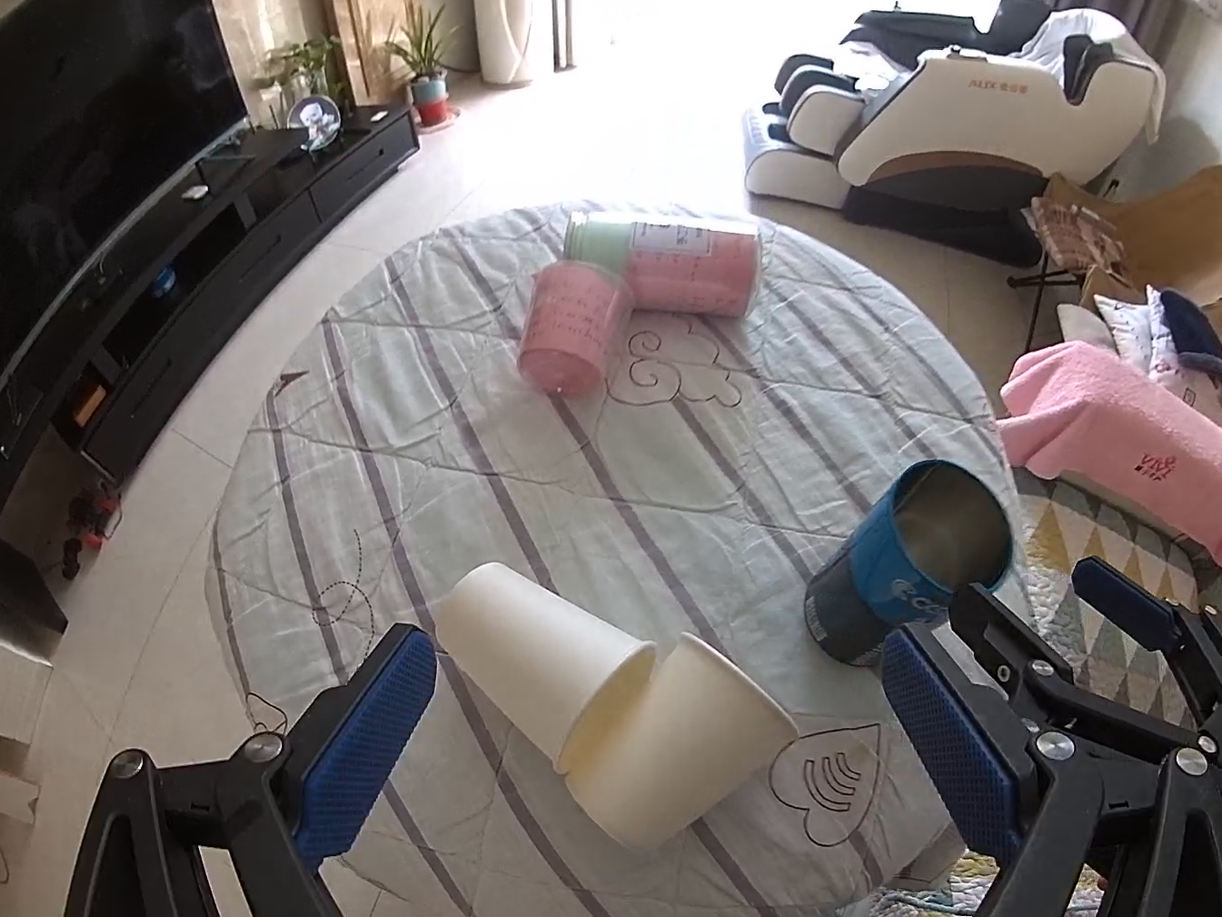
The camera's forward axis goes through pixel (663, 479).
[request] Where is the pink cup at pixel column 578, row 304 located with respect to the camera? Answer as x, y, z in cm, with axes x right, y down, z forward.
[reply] (-4.6, -10.0, 32.7)
